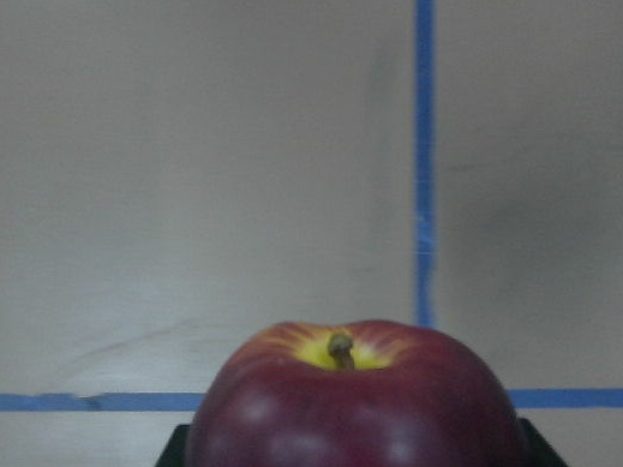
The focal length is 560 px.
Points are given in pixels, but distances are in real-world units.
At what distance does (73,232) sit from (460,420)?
0.242 metres

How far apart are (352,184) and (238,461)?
18.8 centimetres

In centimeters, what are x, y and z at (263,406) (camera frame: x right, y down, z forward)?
(-1.1, 3.9, 12.7)

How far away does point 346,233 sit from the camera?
29.2 cm

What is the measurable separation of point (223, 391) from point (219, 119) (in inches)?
7.21

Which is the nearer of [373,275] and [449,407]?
[449,407]

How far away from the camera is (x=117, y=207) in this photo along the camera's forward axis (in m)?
0.302

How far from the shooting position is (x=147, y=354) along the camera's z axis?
302 millimetres

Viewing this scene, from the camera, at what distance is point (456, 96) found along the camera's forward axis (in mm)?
286

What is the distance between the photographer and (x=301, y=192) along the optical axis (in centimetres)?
29.3

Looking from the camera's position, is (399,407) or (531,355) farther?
(531,355)

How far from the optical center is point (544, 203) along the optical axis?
0.284 meters

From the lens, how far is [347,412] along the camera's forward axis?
0.124 m

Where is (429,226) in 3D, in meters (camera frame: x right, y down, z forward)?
(0.061, -0.004, 0.288)

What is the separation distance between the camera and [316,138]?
292 millimetres

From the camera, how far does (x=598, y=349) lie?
28.3 centimetres

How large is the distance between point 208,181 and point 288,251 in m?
0.057

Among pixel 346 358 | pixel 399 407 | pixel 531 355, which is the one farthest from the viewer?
pixel 531 355

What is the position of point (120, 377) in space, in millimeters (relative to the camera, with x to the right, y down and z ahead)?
(-104, 79, 303)

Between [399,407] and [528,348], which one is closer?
[399,407]

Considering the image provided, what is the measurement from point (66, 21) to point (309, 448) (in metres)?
0.277

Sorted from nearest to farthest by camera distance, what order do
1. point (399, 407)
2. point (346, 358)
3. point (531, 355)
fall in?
point (399, 407) < point (346, 358) < point (531, 355)

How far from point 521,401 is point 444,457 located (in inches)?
7.35
